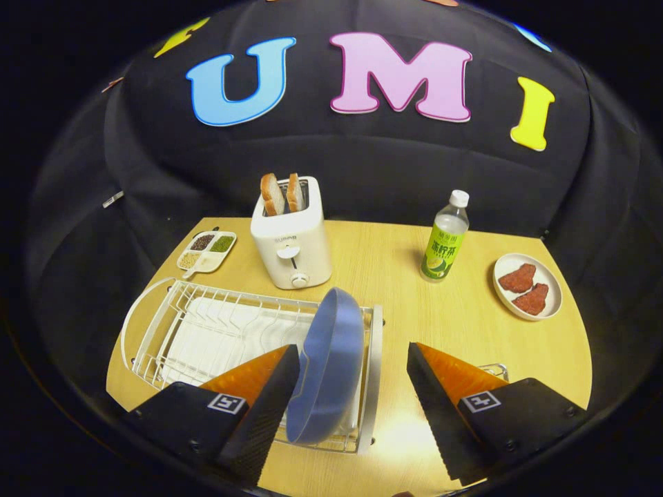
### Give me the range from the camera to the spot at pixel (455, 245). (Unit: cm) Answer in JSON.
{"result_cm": 33.8}

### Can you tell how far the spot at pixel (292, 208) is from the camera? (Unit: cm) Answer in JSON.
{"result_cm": 38.0}

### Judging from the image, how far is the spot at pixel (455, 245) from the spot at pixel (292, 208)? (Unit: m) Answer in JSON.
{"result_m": 0.286}

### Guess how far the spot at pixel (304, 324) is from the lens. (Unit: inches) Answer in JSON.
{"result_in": 14.5}

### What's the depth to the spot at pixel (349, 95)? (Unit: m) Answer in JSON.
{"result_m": 0.397}

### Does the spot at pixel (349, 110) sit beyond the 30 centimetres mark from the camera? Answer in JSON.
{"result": true}

